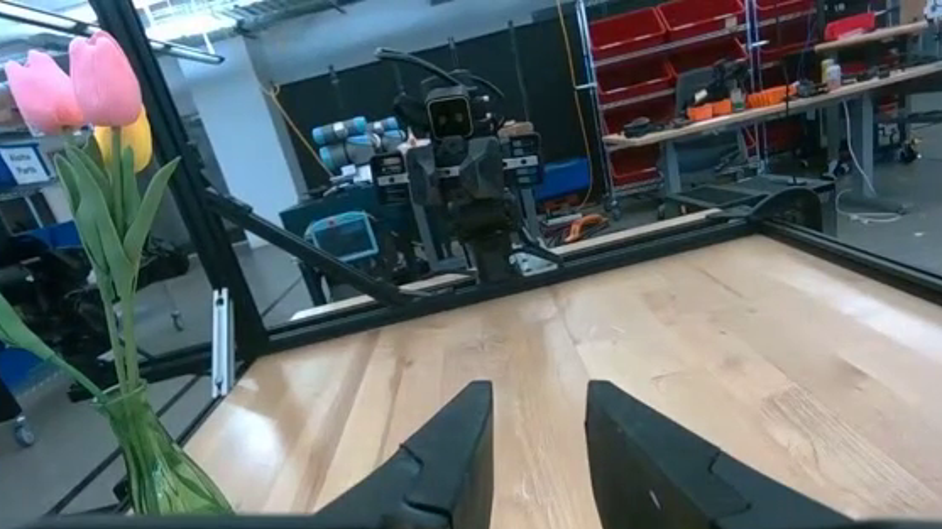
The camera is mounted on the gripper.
**Question:** For my lab report, what is the width of the pink tulip at [104, 76]?
**Answer:** around 3.3cm

**Question:** Need depth of the green leaf at [156, 191] from the camera.
**Answer:** around 34.7cm

